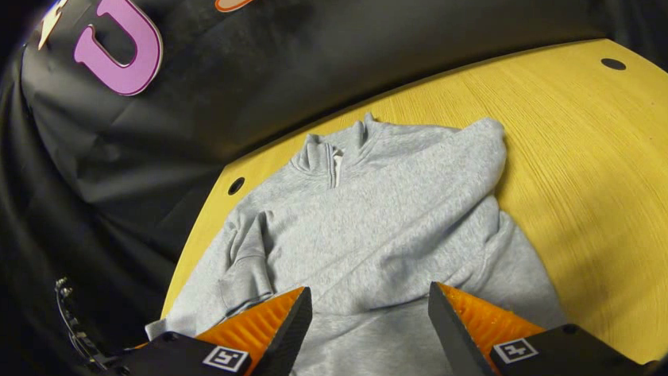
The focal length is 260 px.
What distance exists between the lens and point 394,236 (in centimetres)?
20.3

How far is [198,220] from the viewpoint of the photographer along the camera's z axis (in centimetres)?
62.1

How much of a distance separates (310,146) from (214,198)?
366 mm

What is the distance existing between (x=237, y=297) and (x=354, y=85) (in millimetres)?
486

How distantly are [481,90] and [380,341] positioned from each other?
0.446 meters

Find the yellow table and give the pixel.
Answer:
(610,169)

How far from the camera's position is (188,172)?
2.301ft

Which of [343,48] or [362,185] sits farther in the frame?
[343,48]

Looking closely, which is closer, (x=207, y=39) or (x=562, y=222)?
(x=562, y=222)

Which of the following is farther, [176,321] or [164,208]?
[164,208]

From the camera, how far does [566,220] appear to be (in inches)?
6.38

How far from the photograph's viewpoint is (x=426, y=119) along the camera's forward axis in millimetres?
385

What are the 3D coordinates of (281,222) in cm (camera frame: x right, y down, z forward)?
(-8.0, 6.0, 38.0)

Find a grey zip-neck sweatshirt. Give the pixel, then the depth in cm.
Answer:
(372, 225), 28.2 cm

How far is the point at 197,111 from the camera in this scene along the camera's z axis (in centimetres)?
52.4

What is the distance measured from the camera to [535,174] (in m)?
0.213

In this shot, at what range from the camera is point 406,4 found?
0.336 meters

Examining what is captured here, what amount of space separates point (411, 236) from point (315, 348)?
165mm

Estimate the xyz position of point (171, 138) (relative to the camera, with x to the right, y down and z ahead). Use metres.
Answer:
(-0.445, -0.146, 0.581)
